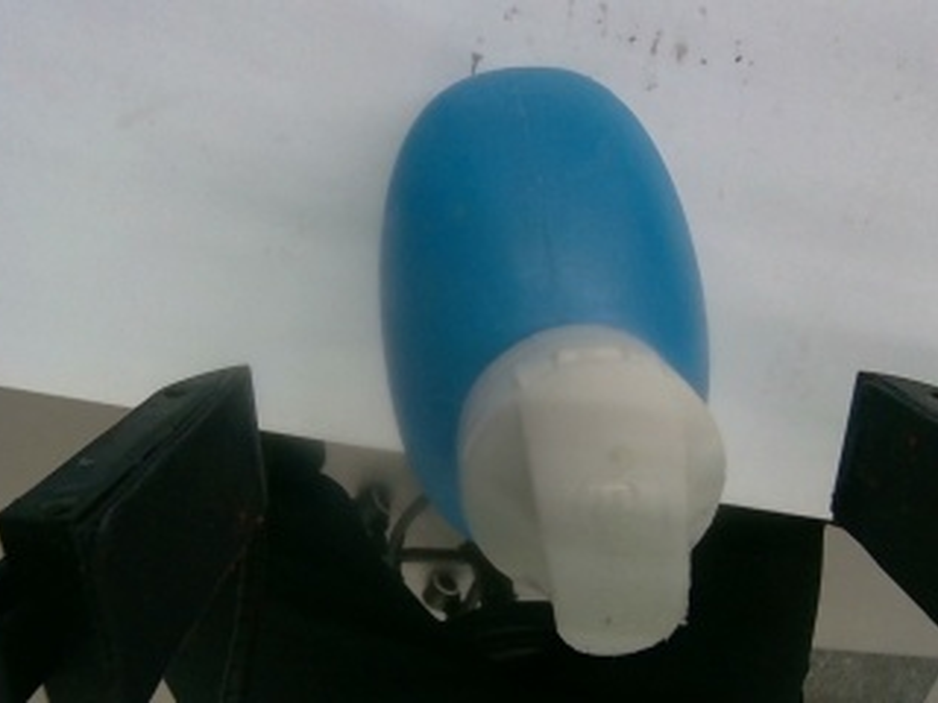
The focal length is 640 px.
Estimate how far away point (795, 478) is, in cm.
29.6
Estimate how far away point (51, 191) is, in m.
0.223
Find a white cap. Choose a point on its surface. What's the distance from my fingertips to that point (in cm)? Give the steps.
Where the fingertips would meet: pixel (538, 394), depth: about 11.4 cm
White cap: pixel (593, 467), depth: about 6.6 cm
Ahead = object depth - fingertip depth = 6.6 - 11.4 = -4.8 cm
Right of the fingertips: about 0.2 cm
Down from the fingertips: about 0.4 cm
Distance = sqrt(ahead^2 + right^2 + down^2) = sqrt((-4.8)^2 + 0.2^2 + 0.4^2) = 4.8 cm
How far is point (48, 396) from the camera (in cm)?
25.1
